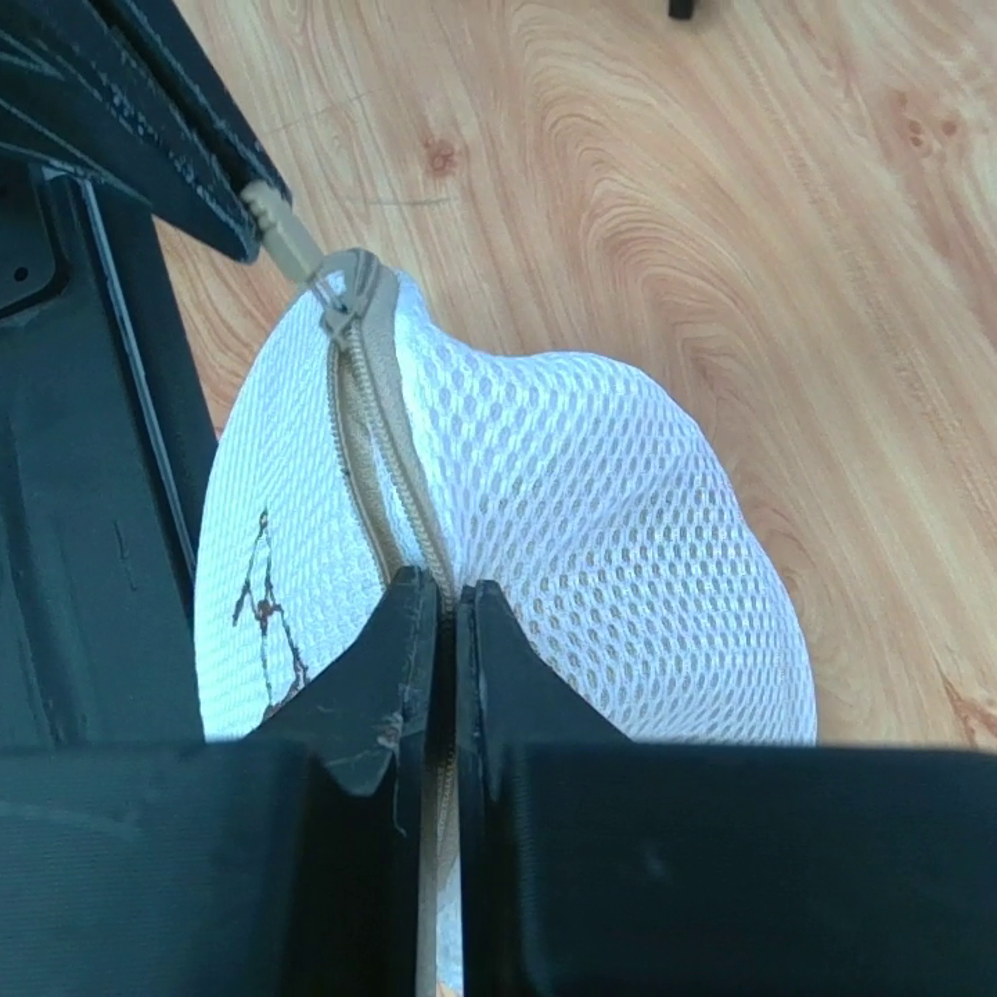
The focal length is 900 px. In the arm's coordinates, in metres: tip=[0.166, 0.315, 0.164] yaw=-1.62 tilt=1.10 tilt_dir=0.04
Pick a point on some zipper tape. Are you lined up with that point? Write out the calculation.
Zipper tape: at (384, 447)
Spot straight below the gripper: (537, 644)
Error right in the image ≈ -0.008 m
Error up in the image ≈ 0.023 m
Image right, in the arm's axes = (cos(yaw), sin(yaw)) = (cos(-1.62), sin(-1.62)) = (-0.049, -0.999)
Image up, in the arm's axes = (-sin(yaw), cos(yaw)) = (0.999, -0.049)
Move = error right · image right + error up · image up = -0.008 · (-0.049, -0.999) + 0.023 · (0.999, -0.049) = (0.023, 0.007) m
New position = tip + move = (0.166, 0.315) + (0.023, 0.007) = (0.189, 0.322) m
Length of the move = √(0.023² + 0.007²) = 0.024 m
Lined up (within 0.02 m)? 0.024 ≥ 0.02, so no
